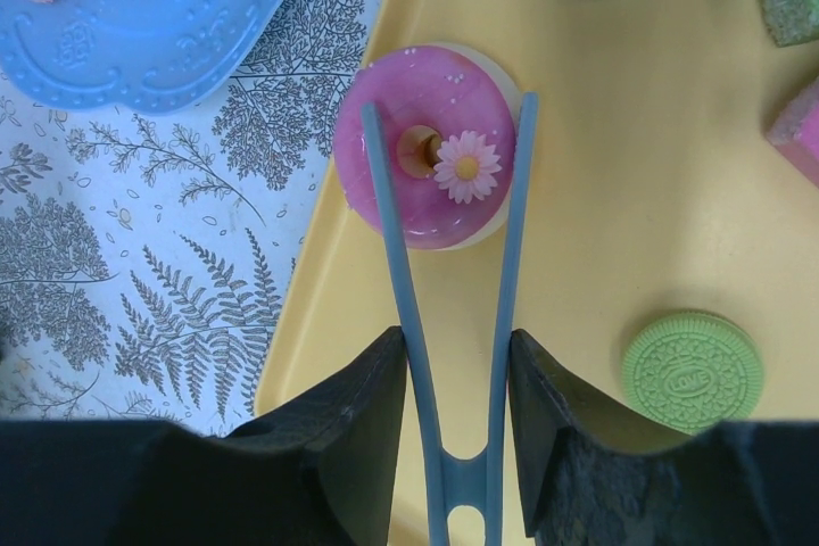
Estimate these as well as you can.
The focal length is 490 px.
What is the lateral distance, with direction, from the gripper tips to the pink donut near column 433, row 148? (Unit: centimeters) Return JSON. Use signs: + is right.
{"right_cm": -0.8}
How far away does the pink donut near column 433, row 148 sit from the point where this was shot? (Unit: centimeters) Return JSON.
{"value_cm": 15.8}
